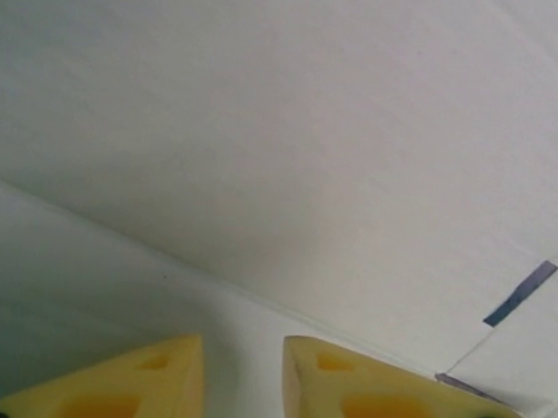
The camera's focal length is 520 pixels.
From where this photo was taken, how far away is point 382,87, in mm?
87
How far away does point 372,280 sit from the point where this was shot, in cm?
10.4
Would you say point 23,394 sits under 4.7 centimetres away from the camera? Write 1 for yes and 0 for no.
0
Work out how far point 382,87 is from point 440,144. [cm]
1.7
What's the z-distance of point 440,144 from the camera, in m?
0.096
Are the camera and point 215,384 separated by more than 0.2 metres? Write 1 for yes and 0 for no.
0
